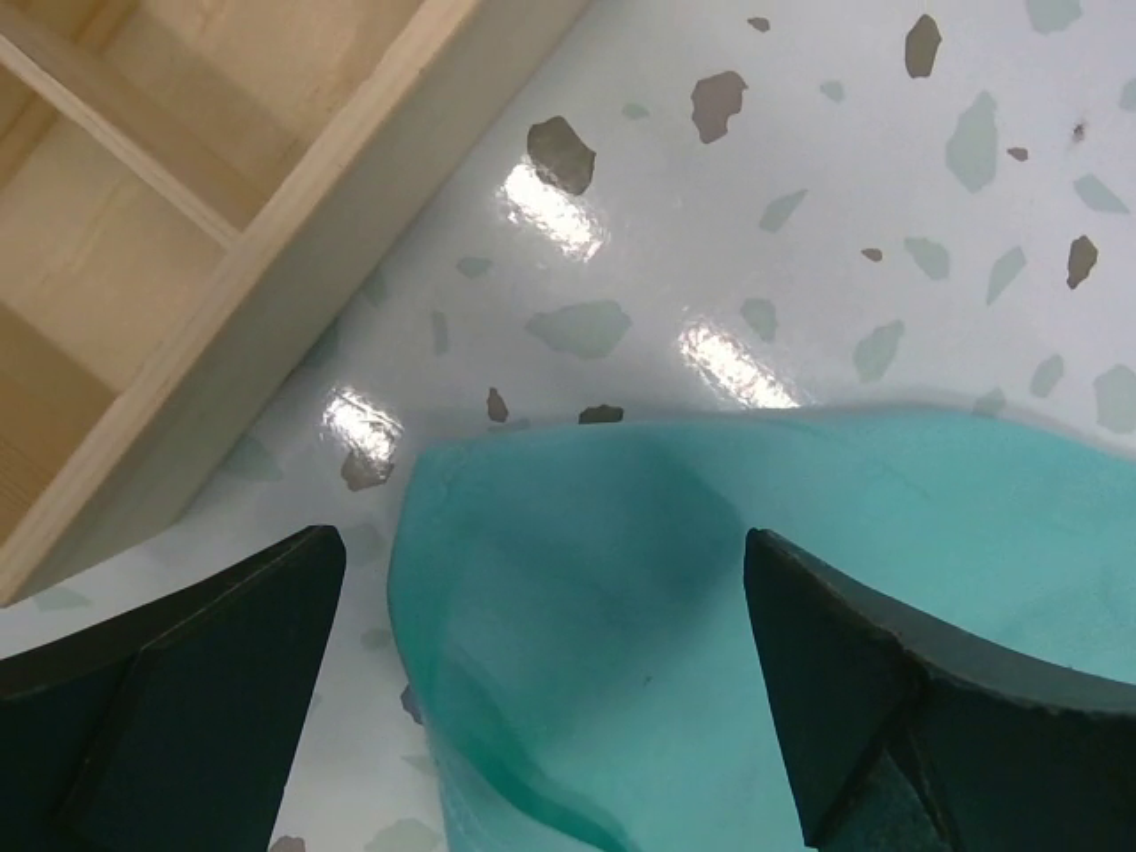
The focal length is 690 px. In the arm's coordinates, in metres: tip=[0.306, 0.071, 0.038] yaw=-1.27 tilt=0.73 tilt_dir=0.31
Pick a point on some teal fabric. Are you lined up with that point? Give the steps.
Teal fabric: at (570, 616)
Spot straight below the gripper: (545, 519)
Offset right in the picture ≈ 0.007 m
Offset up in the picture ≈ -0.026 m
Picture right, in the arm's axes = (cos(yaw), sin(yaw)) = (cos(-1.27), sin(-1.27)) = (0.296, -0.955)
Picture up, in the arm's axes = (-sin(yaw), cos(yaw)) = (0.955, 0.296)
Move = offset right × picture right + offset up × picture up = 0.007 × (0.296, -0.955) + (-0.026) × (0.955, 0.296) = (-0.023, -0.014) m
Target = tip + move = (0.306, 0.071) + (-0.023, -0.014) = (0.283, 0.057) m
Length of the move = √((-0.023)² + (-0.014)²) = 0.027 m
Lined up (within 0.02 m)? 0.027 ≥ 0.02, so no
